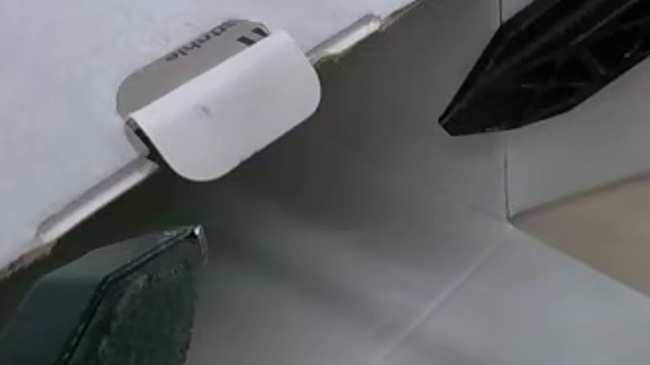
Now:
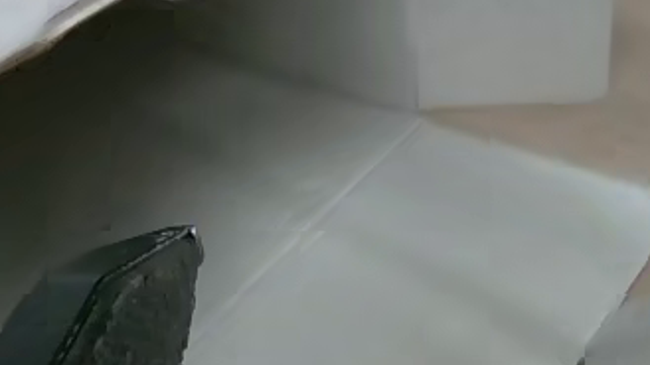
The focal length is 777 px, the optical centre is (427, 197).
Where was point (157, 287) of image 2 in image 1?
on the gripper
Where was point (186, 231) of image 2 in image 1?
on the gripper
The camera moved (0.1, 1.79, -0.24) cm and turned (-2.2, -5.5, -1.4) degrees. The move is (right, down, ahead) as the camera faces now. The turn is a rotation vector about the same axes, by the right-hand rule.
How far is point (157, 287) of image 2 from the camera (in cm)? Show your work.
Same point in image 1: it moves with the camera, so can't triangulate
Depth by eye ≈ 8.4 cm
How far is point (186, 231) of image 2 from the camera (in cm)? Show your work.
Same point in image 1: it moves with the camera, so can't triangulate
Depth by eye ≈ 9.8 cm
